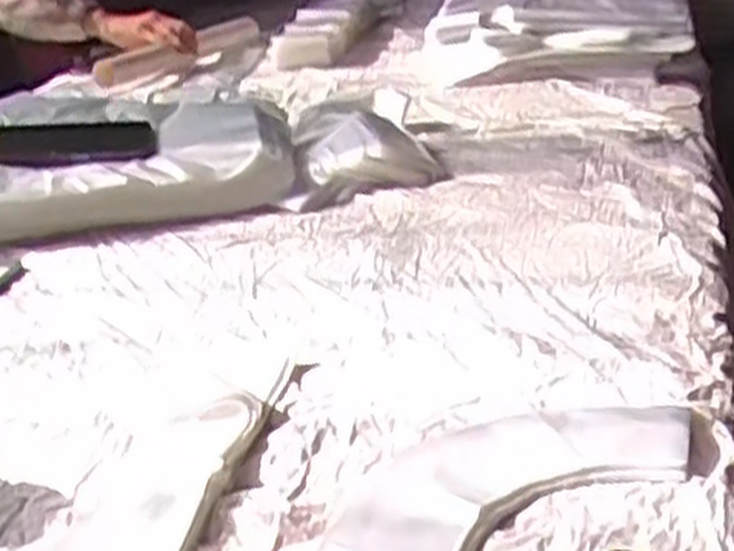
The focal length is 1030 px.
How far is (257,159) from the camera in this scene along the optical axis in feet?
3.25

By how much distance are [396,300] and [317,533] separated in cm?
26.3

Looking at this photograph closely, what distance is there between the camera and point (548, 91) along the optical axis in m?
1.28

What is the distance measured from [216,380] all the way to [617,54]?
2.862 ft

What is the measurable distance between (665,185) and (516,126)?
0.25 meters

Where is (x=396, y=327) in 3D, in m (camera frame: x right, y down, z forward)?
(0.021, 0.037, 0.744)

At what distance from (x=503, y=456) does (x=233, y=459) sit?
0.524ft

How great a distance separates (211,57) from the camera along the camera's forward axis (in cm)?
158.8

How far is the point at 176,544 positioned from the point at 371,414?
0.517 ft

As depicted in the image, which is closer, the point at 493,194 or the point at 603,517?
the point at 603,517

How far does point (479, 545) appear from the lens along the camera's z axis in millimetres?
536

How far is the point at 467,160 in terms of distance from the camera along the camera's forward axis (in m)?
1.05

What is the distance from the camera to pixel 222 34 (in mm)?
1581

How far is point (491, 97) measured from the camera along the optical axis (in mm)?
1252

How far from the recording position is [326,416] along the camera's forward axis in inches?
25.88

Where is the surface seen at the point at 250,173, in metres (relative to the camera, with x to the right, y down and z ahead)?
(-0.112, -0.098, 0.980)

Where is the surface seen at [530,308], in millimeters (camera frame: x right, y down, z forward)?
(120, 24, 762)

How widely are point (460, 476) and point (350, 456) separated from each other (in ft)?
0.25

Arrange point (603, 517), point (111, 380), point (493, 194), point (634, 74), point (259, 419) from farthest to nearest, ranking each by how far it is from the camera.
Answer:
point (634, 74), point (493, 194), point (111, 380), point (259, 419), point (603, 517)

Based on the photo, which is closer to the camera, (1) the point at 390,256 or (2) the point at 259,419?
(2) the point at 259,419

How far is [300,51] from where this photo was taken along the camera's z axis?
158.1 centimetres

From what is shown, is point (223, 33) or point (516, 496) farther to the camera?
point (223, 33)

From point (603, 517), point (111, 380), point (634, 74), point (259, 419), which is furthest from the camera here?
point (634, 74)
